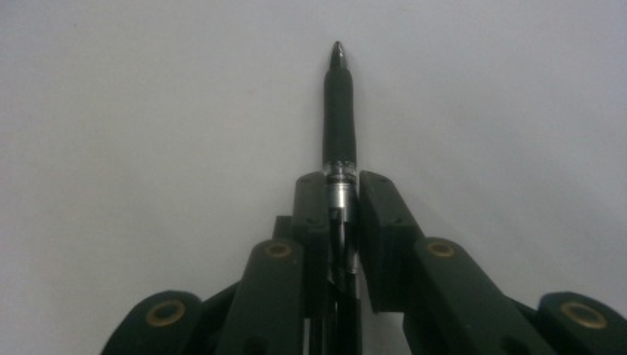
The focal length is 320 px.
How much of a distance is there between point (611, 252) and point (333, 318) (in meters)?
0.096

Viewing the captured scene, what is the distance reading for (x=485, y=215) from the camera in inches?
4.35

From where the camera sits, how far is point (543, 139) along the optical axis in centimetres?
11.8

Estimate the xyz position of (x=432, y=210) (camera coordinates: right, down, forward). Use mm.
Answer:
(42, 12, 112)

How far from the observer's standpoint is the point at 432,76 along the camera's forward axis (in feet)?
0.427

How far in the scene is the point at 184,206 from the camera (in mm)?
116

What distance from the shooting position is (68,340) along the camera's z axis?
4.03 inches

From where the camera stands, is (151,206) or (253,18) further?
(253,18)

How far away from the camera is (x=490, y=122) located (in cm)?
12.2

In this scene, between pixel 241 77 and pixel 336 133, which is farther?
pixel 241 77

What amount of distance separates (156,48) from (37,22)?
0.059m

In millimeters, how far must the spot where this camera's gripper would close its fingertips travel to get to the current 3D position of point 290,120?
36

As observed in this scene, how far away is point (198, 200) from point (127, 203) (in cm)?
2.6

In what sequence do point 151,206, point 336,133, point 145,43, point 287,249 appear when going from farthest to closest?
point 145,43
point 151,206
point 336,133
point 287,249

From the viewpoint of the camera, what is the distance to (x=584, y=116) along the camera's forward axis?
0.120 metres

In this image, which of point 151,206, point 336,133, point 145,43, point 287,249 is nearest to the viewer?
point 287,249

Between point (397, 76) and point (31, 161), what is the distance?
0.148 metres

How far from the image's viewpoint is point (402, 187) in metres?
0.115

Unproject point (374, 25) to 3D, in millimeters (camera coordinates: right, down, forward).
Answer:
(27, -66, 140)

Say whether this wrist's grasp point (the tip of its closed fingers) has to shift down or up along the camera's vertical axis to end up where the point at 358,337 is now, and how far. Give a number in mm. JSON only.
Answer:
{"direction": "down", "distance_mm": 31}

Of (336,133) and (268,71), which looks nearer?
(336,133)

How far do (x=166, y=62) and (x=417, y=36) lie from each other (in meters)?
0.108

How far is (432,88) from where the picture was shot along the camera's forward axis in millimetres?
128

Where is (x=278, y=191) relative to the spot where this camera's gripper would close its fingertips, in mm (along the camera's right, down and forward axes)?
(-21, -1, 5)

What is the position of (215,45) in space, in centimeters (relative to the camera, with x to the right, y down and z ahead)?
(-4.3, -5.8, 13.9)

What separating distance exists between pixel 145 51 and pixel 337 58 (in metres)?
0.084

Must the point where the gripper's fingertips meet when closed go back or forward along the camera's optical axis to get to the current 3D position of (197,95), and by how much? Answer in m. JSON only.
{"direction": "forward", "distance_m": 0.019}
